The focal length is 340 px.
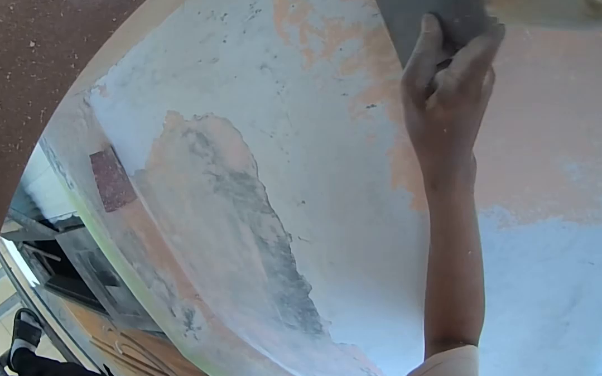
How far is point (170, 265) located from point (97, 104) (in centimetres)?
31.1

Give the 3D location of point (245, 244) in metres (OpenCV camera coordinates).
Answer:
(-0.076, 0.081, 0.480)

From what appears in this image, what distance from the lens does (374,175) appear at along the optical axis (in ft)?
1.120

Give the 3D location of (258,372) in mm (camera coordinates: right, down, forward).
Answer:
(-67, 373, 617)

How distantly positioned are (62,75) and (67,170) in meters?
0.442

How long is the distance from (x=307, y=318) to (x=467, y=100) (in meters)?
0.422

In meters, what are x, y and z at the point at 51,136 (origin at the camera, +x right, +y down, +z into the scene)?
(-0.375, -0.071, 0.416)

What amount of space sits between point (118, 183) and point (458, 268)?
1.609ft

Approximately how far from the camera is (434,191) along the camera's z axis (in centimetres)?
25.3

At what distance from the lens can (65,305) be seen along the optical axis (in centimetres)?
218.9

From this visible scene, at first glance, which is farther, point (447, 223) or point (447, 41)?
point (447, 223)

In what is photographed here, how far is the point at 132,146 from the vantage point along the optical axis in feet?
1.572

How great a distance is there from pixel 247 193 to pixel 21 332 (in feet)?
3.512

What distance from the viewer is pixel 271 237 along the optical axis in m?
0.453

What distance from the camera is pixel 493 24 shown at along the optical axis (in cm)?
15.7

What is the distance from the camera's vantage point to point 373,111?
30.6cm

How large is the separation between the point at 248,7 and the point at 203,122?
0.157 metres

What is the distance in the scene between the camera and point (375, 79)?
0.289 metres

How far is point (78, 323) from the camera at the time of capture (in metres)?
2.241
